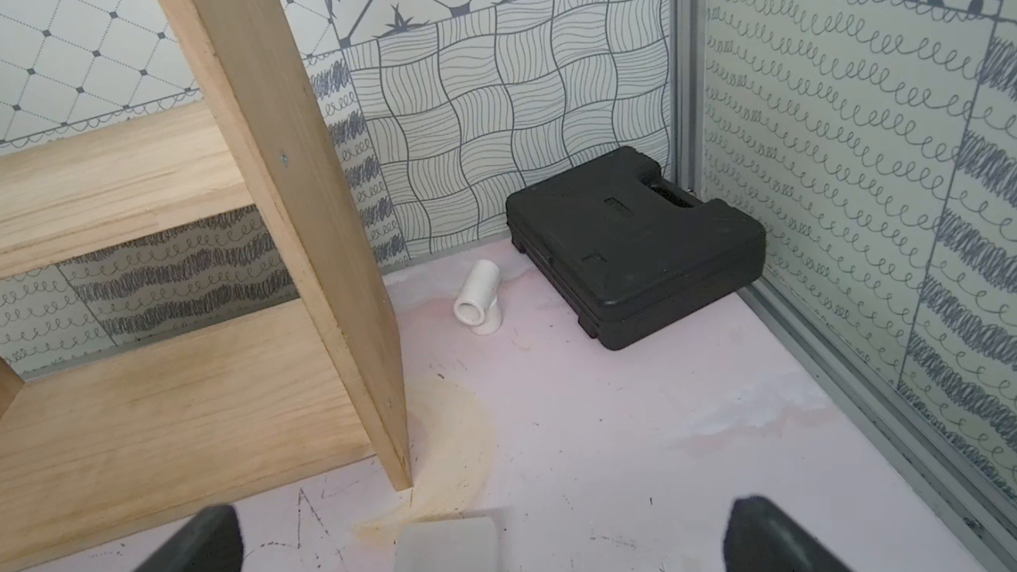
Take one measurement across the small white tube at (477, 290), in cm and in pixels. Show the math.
Actual size ≈ 7.1 cm
Opposite edges: (477, 261), (477, 333)
Apparent size = 333 − 261 = 72 px
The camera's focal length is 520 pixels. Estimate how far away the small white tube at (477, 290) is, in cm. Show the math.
Distance from the camera = focal length × actual size / apparent size = 520 × 7.1 / 72 = 51.3 cm
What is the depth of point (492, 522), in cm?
39.8
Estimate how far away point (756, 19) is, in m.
0.519
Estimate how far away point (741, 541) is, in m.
0.086
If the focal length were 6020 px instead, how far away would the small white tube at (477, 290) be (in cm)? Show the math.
Distance from the camera = focal length × actual size / apparent size = 6020 × 7.1 / 72 = 593.6 cm
